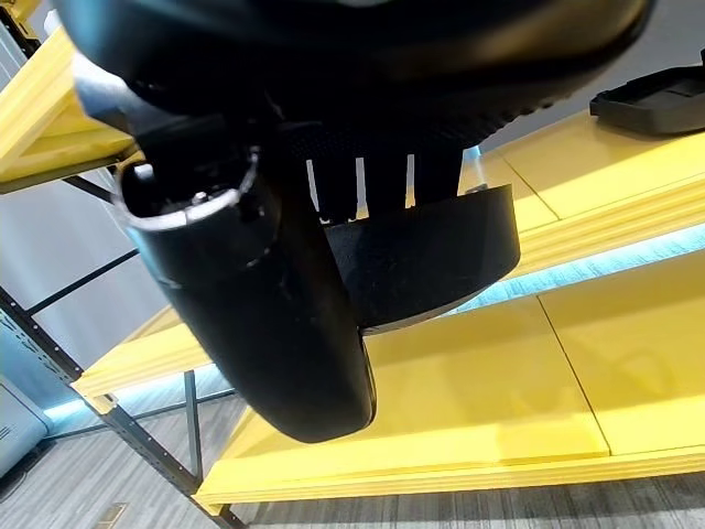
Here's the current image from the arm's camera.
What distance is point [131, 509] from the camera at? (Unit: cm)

114

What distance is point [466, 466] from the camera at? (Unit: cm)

46

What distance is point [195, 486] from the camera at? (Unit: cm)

78

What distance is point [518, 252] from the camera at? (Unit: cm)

11

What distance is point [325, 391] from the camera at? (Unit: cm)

7

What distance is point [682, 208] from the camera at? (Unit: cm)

22

